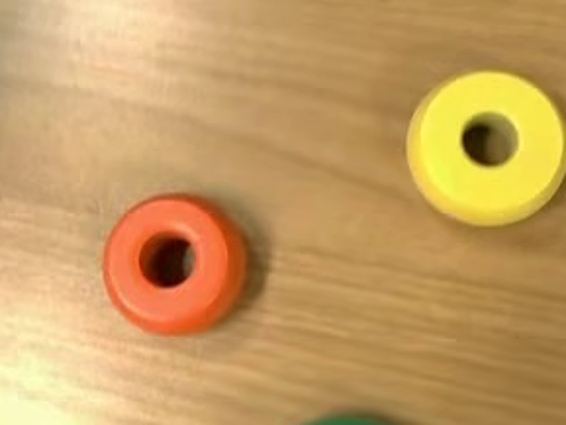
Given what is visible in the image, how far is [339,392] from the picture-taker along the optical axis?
23.8 cm

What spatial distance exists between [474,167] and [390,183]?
3.2cm

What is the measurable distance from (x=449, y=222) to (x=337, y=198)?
3.7cm

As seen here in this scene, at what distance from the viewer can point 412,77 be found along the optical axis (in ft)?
0.825

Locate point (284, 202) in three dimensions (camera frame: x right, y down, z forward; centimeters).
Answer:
(0.1, -0.3, 25.0)

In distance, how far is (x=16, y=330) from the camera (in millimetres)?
254

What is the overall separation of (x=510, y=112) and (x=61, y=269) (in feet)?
0.500

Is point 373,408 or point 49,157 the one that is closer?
point 373,408

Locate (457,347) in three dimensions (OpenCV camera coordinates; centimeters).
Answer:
(5.4, 4.2, 23.5)

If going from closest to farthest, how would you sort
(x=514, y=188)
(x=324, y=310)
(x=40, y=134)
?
1. (x=514, y=188)
2. (x=324, y=310)
3. (x=40, y=134)

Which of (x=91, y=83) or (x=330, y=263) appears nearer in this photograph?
(x=330, y=263)

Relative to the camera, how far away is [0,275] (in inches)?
10.15

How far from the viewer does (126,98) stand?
26.3 centimetres

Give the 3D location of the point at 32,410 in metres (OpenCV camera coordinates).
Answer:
(-0.080, 0.063, 0.249)

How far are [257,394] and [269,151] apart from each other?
0.257 ft

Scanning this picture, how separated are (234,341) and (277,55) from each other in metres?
0.096

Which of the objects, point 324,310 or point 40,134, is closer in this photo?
point 324,310

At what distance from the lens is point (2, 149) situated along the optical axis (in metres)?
0.265

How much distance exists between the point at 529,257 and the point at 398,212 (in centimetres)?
4.4

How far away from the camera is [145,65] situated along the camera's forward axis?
0.866 ft

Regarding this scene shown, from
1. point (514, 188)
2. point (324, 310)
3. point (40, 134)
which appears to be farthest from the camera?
point (40, 134)

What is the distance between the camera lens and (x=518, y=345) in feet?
0.766

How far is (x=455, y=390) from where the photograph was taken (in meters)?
0.234
